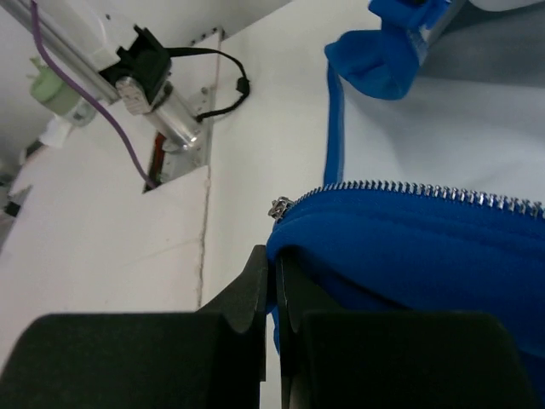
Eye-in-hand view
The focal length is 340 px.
[INFO] depth to the point at (406, 285): 10 cm
[INFO] 3D dist the point at (406, 285) to the point at (479, 118): 30 cm
[INFO] estimated depth of the point at (296, 28): 60 cm
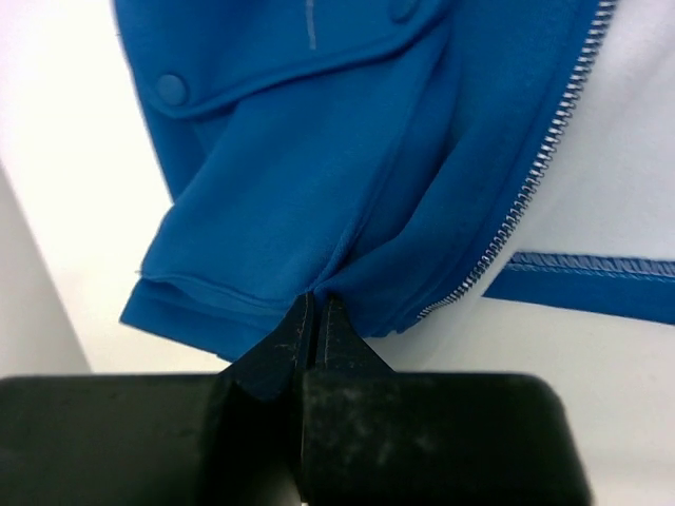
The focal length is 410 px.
[INFO] depth to the point at (103, 134): 30 cm
[INFO] 3D dist the point at (103, 134) to the point at (178, 178): 12 cm
[INFO] estimated depth of the point at (178, 178): 23 cm
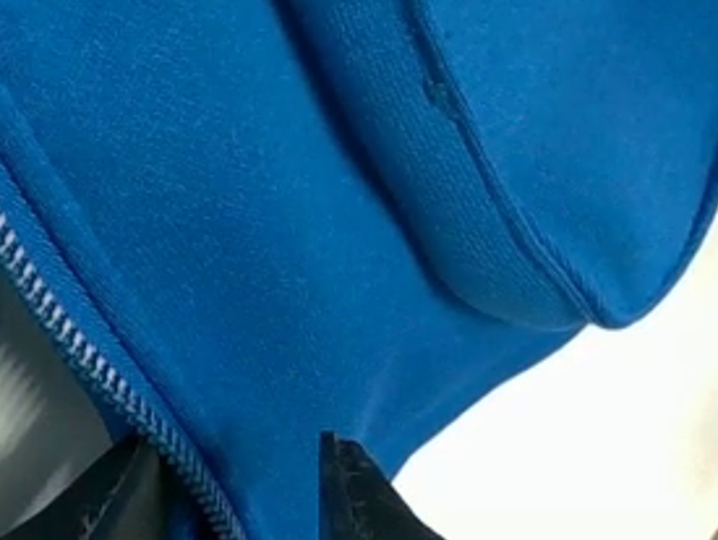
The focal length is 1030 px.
[INFO] depth to the point at (364, 405): 18 cm
[INFO] 3D dist the point at (84, 58) to the point at (507, 392): 15 cm
[INFO] estimated depth of the point at (210, 236): 14 cm
